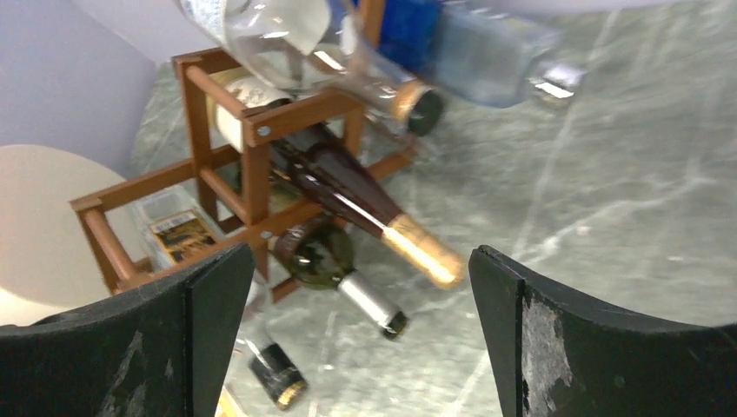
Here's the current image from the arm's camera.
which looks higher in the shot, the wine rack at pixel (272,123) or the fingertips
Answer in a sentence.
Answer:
The wine rack at pixel (272,123) is higher in the shot.
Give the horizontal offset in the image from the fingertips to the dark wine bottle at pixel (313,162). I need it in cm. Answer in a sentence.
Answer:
Measured sideways from the fingers, the position of the dark wine bottle at pixel (313,162) is 4.7 cm left.
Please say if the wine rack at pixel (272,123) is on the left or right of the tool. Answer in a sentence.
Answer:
To line up with the wine rack at pixel (272,123), the gripper must shift left.
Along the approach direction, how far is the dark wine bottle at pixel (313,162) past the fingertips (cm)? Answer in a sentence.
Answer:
For the fingertips to be even with the dark wine bottle at pixel (313,162), the arm must advance 15.0 cm.
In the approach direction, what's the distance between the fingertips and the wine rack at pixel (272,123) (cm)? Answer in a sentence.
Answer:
To be level with the wine rack at pixel (272,123), the gripper must still advance 13.8 cm.
